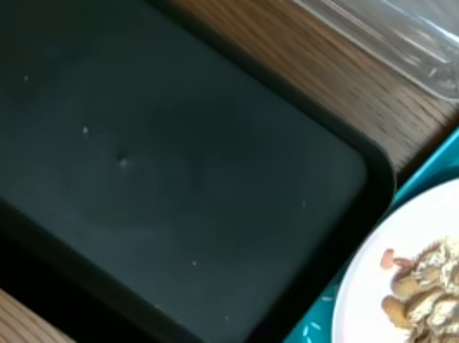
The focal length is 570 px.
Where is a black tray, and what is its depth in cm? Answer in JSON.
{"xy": [70, 134], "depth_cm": 33.7}
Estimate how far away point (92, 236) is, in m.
0.346
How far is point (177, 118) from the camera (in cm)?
32.8
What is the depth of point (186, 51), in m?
0.321
